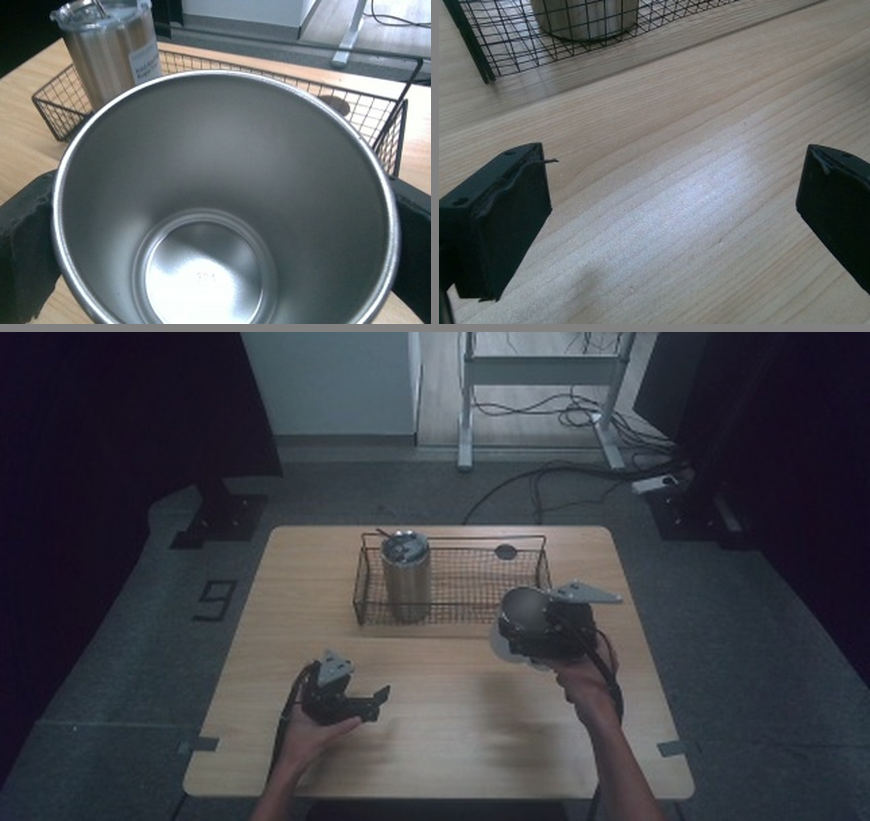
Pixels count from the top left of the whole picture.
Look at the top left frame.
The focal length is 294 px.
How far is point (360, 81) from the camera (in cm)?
41.8
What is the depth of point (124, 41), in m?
0.26
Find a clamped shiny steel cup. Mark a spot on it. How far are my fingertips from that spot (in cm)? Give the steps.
Where the fingertips would meet: pixel (209, 178), depth ≈ 11.2 cm
Clamped shiny steel cup: pixel (218, 203), depth ≈ 11.3 cm
Forward = object depth - fingertip depth = 11.3 - 11.2 = 0.1 cm
Right of the fingertips ≈ 0.4 cm
Down from the fingertips ≈ 0.9 cm
Total distance = √(forward² + right² + down²) = √(0.1² + 0.4² + 0.9²) = 1.0 cm
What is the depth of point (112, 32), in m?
0.25
